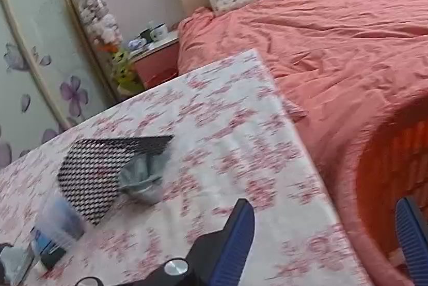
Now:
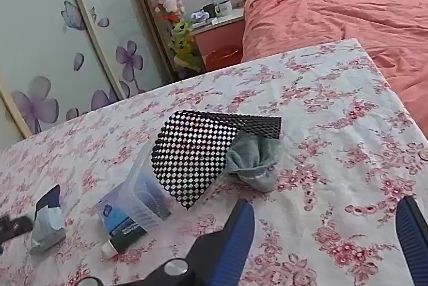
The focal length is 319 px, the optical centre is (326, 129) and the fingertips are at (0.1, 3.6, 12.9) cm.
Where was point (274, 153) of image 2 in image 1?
[160, 168]
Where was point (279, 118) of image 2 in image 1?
[168, 136]
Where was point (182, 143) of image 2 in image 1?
[85, 168]
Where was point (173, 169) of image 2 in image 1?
[80, 192]
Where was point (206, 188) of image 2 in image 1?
[110, 206]
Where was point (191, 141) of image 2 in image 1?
[93, 166]
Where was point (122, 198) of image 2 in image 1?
[41, 223]
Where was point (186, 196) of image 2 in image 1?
[93, 215]
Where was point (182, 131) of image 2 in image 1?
[84, 158]
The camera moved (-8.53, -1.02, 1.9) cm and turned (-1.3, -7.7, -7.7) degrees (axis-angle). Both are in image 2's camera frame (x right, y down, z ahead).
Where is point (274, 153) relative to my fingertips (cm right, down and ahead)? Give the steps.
In image 1: (160, 168)
Lens distortion: too large to triangulate
Estimated depth ~ 30.1 cm
Right of the camera = (x - centre x) * depth / focal length = (274 - 326) * 30.1 / 319 = -4.9 cm
Down from the camera = (y - centre y) * depth / focal length = (153 - 129) * 30.1 / 319 = 2.3 cm
From the fingertips = (right, down, depth) - fingertips = (-4.9, 2.3, 30.1) - (0.1, 3.6, 12.9) = (-5.0, -1.3, 17.2) cm
Between the fingers? no
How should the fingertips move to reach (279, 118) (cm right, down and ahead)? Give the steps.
In image 1: (168, 136)
Lens distortion: too large to triangulate
Estimated depth ~ 34.2 cm
Right of the camera = (x - centre x) * depth / focal length = (279 - 326) * 34.2 / 319 = -5.0 cm
Down from the camera = (y - centre y) * depth / focal length = (118 - 129) * 34.2 / 319 = -1.2 cm
From the fingertips = (right, down, depth) - fingertips = (-5.0, -1.2, 34.2) - (0.1, 3.6, 12.9) = (-5.1, -4.8, 21.3) cm
Between the fingers? no
